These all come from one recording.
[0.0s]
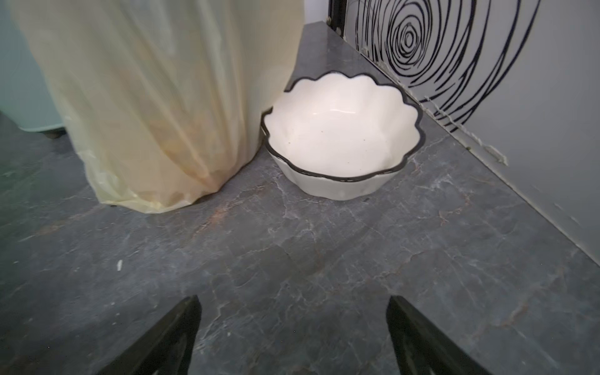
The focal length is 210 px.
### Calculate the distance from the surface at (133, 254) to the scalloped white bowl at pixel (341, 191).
18.0 cm.

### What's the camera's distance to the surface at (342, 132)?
22.5 cm.

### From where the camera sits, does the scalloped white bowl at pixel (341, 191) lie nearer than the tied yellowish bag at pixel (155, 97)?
No.

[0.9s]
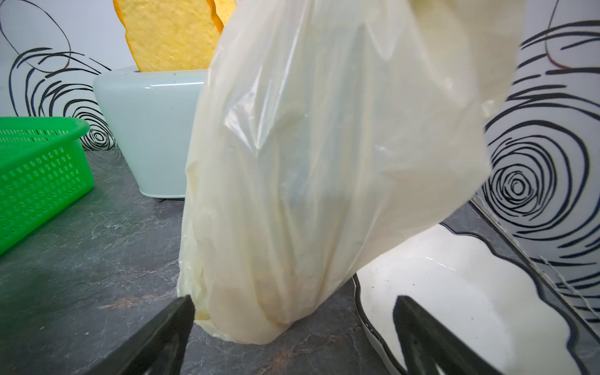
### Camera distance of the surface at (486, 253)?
18.3 cm.

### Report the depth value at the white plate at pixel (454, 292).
19.0 cm.

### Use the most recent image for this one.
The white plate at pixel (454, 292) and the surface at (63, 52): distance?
73.5 cm.

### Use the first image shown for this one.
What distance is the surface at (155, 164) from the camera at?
13.7 cm.

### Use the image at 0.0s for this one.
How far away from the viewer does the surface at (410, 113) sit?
18.7 cm.

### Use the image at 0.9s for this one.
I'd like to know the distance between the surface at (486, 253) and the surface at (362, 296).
11.4 cm.

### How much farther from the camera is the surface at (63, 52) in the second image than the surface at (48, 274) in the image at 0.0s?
24.8 cm.

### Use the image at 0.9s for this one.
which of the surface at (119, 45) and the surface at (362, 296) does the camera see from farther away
The surface at (119, 45).

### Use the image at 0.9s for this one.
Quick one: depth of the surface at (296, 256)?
11.0 cm.

